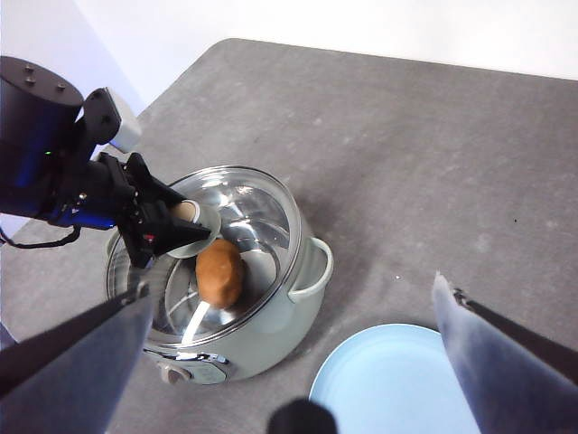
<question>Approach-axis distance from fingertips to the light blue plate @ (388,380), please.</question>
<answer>245 millimeters.</answer>
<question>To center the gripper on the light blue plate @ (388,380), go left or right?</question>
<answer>Right.</answer>
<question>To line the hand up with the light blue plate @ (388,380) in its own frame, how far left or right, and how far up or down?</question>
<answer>104 millimeters right, then 265 millimeters down.</answer>
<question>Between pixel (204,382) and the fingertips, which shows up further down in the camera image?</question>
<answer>Pixel (204,382).</answer>
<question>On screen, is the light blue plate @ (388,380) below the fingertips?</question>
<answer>Yes.</answer>
